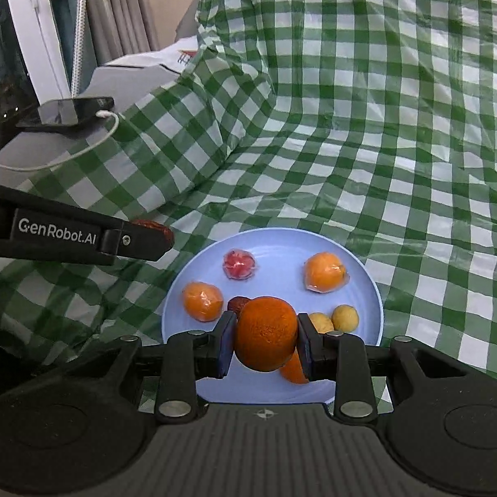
In a Cartesian frame with y pointing up over the image, would subtracting the y of the black phone from the y of the wrapped orange fruit seen at (325, 275) give a positive or negative number?

negative

Suppose the black phone is moved to where the wrapped red fruit seen at (239, 263) now sits. Which way does it go in the image, left or right?

right

If I want to set a napkin beside the wrapped orange fruit seen at (325, 275) on the side away from the black phone, which side of the wrapped orange fruit seen at (325, 275) is that in the image, left or right?

right

Hit the wrapped orange fruit seen at (325, 275) from its right side, as seen in the image: would it move toward the picture's middle?

yes

